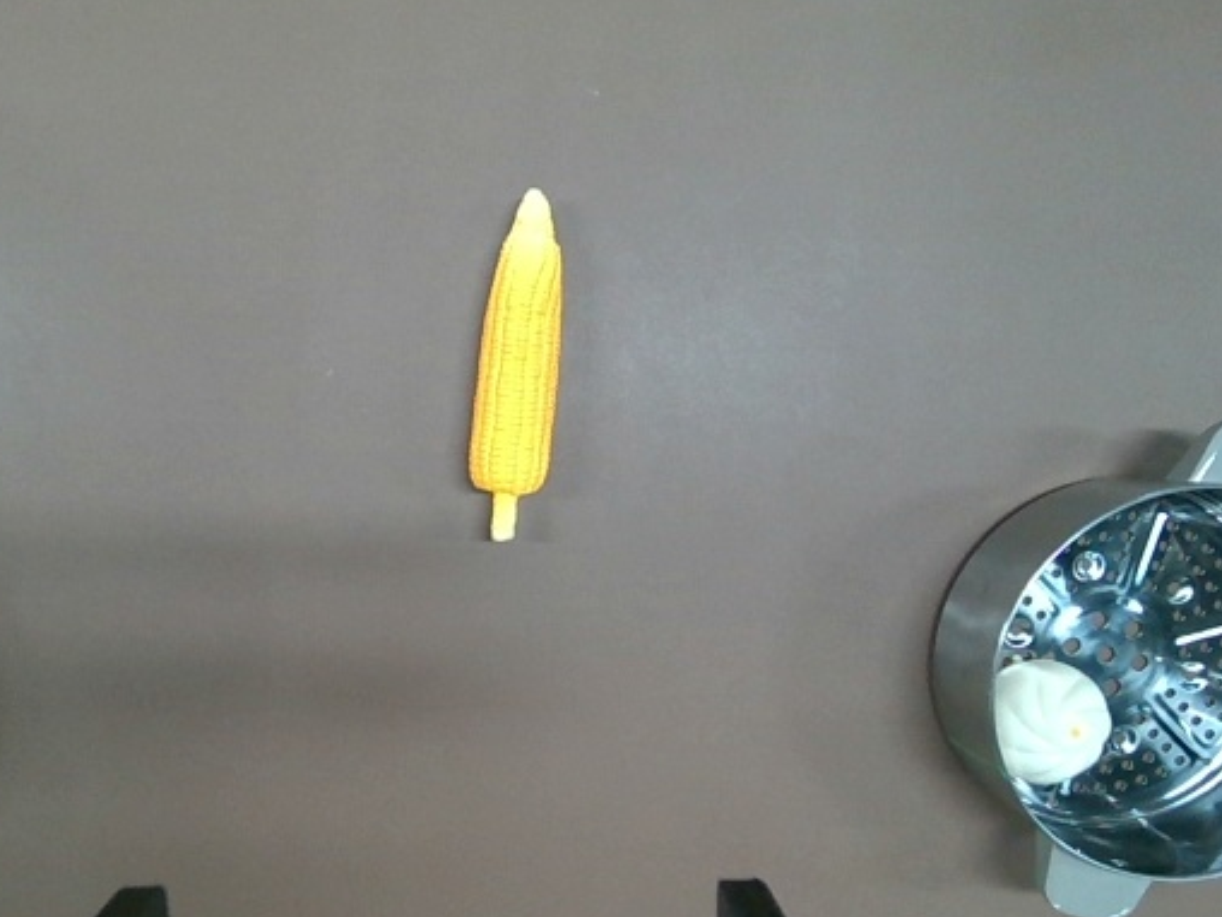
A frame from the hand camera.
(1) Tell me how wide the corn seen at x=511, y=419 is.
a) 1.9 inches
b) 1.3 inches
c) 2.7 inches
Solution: a
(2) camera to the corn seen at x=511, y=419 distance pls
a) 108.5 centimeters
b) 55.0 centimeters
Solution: b
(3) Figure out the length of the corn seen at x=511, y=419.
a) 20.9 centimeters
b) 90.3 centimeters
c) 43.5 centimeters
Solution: a
